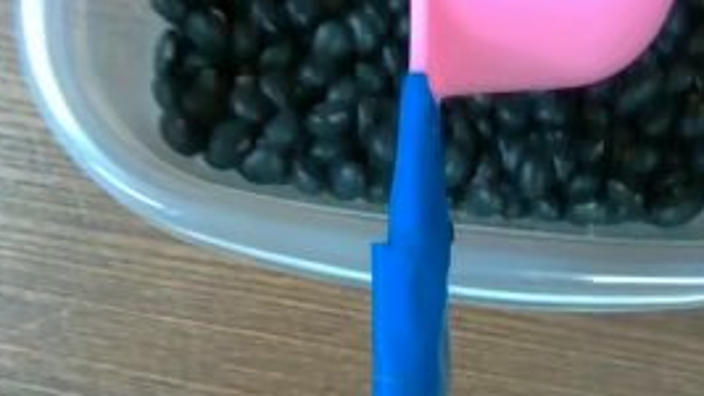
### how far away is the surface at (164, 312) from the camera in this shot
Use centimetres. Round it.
Roughly 22 centimetres.

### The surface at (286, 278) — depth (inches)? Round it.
It's 9 inches away.

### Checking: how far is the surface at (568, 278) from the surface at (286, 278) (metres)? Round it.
My estimate is 0.09 metres.

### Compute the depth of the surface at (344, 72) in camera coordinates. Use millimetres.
The camera is 187 millimetres from the surface at (344, 72).

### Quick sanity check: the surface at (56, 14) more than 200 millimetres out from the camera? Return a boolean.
False

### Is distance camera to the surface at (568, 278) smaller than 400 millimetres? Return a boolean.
True

